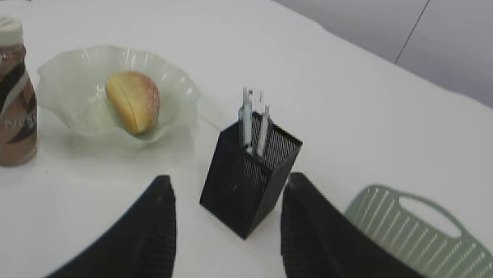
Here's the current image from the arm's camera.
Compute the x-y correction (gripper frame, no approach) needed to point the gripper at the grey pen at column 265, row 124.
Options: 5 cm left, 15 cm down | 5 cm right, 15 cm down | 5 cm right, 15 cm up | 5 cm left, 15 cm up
5 cm right, 15 cm down
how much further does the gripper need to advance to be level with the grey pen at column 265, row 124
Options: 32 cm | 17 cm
32 cm
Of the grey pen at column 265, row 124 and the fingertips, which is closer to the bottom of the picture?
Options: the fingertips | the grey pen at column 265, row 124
the fingertips
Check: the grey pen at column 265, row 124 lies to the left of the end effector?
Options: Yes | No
No
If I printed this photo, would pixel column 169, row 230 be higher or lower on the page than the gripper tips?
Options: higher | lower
lower
